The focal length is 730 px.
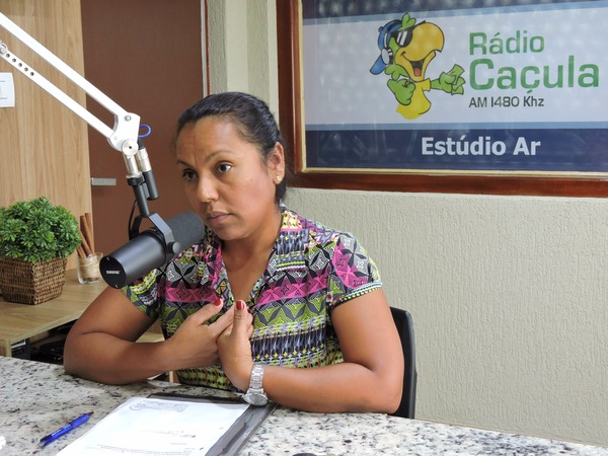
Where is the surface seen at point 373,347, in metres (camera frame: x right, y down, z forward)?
(0.14, 0.23, 1.44)

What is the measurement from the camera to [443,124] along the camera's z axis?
2748 mm

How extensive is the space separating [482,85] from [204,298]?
5.05 ft

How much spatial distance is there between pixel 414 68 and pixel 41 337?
164 cm

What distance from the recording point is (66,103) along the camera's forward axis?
103 cm

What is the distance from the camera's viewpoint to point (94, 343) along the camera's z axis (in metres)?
1.52

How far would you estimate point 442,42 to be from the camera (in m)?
2.69

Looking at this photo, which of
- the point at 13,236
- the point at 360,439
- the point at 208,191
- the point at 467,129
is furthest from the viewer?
the point at 467,129

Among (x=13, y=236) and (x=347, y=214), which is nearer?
(x=13, y=236)

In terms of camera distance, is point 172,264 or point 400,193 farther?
point 400,193

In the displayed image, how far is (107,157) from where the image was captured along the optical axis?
3361 mm

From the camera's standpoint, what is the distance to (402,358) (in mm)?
1463

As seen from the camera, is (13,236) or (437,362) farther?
(437,362)

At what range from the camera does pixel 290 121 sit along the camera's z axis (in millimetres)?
2980

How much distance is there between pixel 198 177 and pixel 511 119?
154cm

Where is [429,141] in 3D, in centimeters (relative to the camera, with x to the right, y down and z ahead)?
(47, -33, 279)

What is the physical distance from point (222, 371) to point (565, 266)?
5.17ft

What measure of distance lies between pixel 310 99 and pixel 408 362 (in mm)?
1595

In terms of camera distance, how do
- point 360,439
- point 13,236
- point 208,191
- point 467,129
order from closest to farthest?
point 360,439
point 208,191
point 13,236
point 467,129

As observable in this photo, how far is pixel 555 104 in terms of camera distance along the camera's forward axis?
8.43 ft

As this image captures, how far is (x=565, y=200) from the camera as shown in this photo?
2.59m

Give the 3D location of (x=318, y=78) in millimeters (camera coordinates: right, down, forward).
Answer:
(58, -594, 2920)

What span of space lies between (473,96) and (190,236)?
182cm
